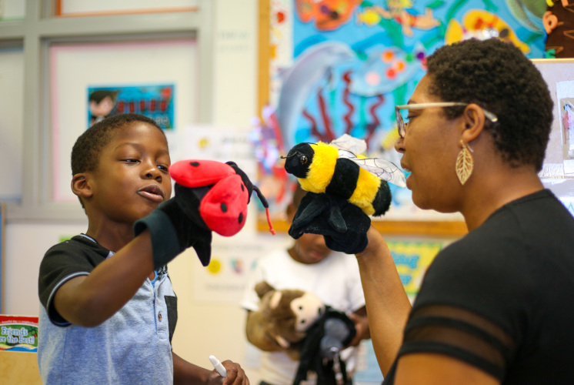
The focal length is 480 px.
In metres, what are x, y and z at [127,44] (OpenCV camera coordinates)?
(-0.87, -0.80, 2.60)

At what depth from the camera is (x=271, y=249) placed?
2398 millimetres

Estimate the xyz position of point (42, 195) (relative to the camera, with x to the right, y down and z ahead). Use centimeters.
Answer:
(-135, 2, 266)

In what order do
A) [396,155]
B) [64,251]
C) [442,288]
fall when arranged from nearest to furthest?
[442,288] < [64,251] < [396,155]

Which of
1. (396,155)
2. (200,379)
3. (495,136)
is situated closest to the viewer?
(495,136)

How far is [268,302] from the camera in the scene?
172 cm

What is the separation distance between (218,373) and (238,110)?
5.07 ft

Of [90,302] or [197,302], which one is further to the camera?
[197,302]

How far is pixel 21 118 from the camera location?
9.00 ft

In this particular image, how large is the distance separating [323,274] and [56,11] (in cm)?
209

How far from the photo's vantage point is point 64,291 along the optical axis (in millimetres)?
811

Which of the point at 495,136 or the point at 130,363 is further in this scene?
the point at 130,363

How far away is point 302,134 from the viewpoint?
238 centimetres

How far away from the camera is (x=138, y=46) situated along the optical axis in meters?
2.59

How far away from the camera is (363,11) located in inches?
91.5

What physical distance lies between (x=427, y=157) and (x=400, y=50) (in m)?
1.64

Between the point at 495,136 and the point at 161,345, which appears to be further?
the point at 161,345

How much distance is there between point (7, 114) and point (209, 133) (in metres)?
1.27

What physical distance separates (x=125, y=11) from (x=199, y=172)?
2193 mm

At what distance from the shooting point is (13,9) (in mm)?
2723

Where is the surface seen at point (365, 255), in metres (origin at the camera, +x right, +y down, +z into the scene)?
(0.19, 0.15, 1.14)

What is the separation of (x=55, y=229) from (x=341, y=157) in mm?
2102

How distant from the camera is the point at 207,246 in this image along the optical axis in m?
0.84
